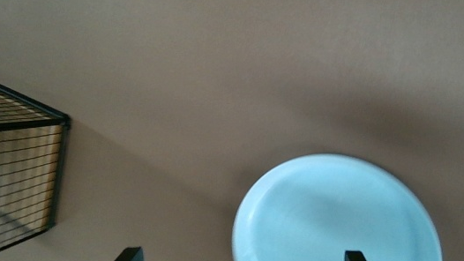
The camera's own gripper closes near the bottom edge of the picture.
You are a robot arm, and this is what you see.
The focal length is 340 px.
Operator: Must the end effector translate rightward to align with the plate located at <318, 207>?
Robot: Yep
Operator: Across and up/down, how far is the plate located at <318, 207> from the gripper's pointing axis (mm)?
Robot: Go 58 millimeters to the right and 26 millimeters down.
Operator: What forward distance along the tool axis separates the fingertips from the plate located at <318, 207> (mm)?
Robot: Roughly 151 millimeters ahead of the tips.
